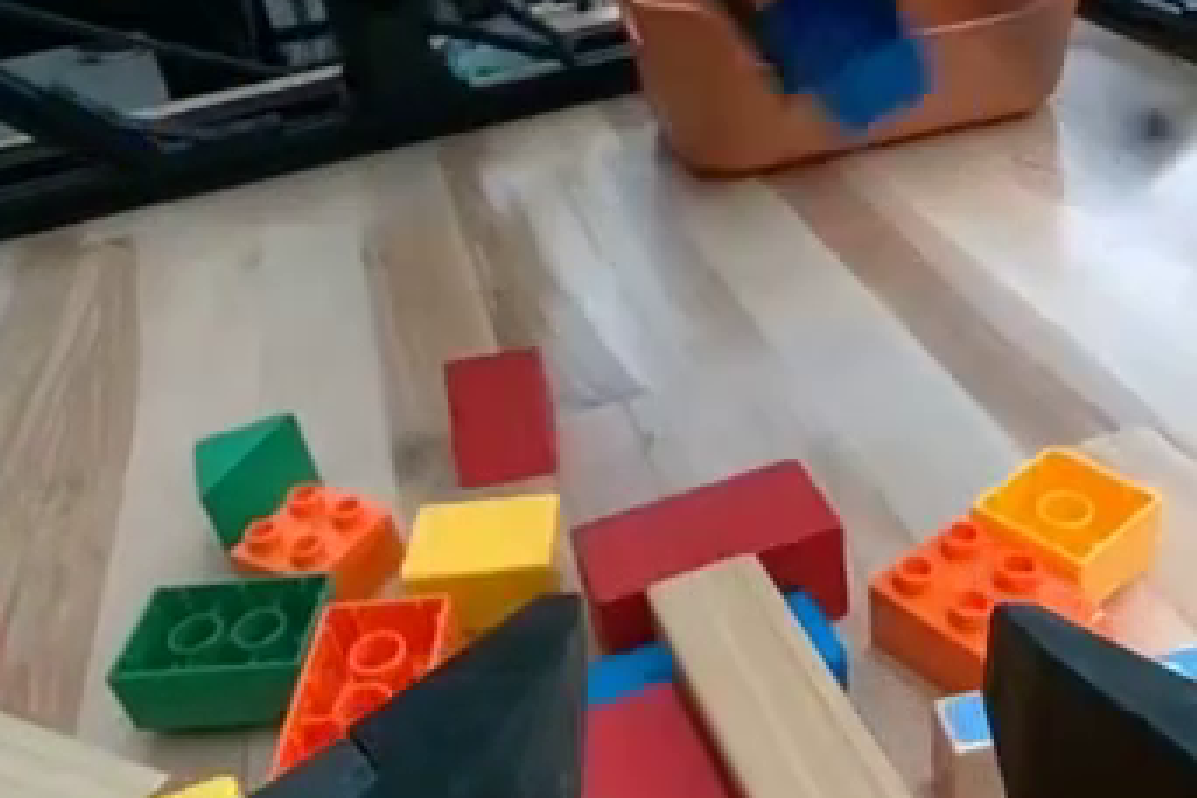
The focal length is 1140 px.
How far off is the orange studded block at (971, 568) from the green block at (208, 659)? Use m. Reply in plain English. Around 0.181 m.
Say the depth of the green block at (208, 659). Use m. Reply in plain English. Approximately 0.270 m.
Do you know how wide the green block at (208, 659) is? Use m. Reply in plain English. roughly 0.046 m
